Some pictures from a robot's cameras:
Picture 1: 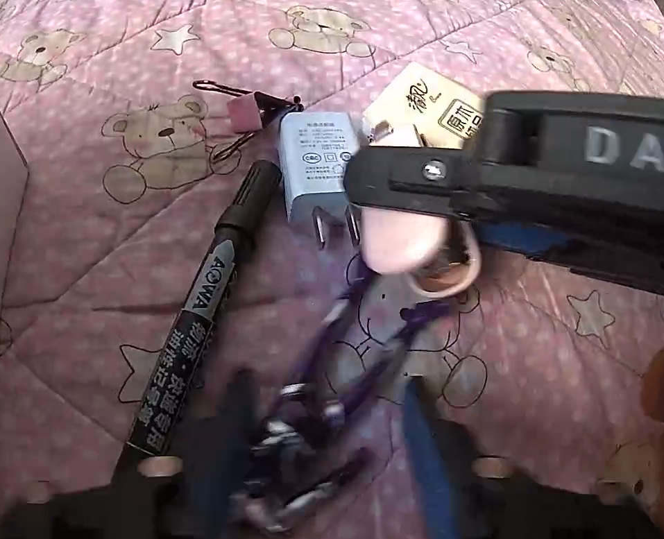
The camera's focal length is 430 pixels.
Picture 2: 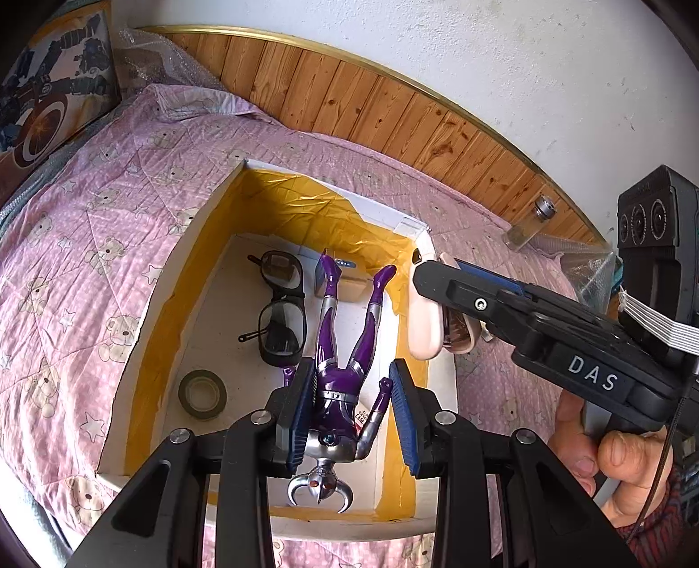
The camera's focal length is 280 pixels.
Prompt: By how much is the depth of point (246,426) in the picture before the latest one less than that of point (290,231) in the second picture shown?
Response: 23.6 cm

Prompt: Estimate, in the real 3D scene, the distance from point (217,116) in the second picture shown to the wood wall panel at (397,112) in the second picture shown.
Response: roughly 41.9 cm

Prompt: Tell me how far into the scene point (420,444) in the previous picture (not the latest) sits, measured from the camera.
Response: roughly 9.7 cm

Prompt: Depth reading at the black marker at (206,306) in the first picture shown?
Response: roughly 12.9 cm

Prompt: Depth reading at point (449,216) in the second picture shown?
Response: roughly 62.5 cm

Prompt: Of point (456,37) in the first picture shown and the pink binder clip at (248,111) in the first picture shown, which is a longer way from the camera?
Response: point (456,37) in the first picture shown

